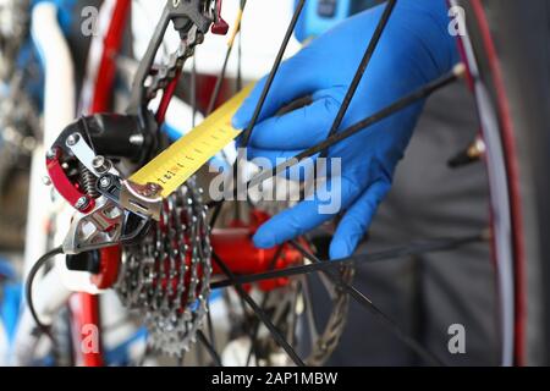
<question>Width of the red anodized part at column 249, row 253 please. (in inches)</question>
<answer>2 inches</answer>
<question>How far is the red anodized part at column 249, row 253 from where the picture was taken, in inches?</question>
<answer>33 inches</answer>
